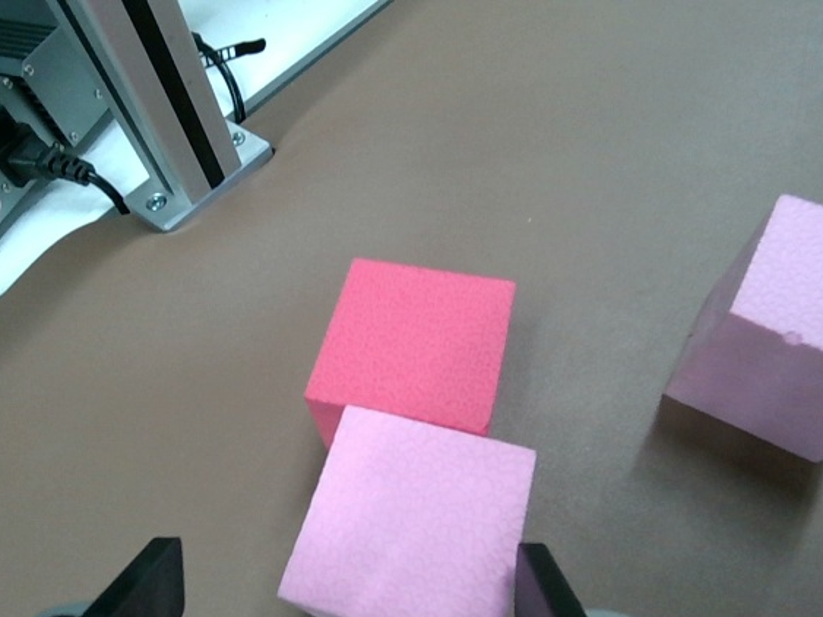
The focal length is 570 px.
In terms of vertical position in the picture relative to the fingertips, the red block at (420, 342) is further up.
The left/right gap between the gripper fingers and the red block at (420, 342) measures 0.022 metres right.
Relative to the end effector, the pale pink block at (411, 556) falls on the right.
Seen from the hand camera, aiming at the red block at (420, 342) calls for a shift up.
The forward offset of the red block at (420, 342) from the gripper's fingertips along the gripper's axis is 0.034 metres.
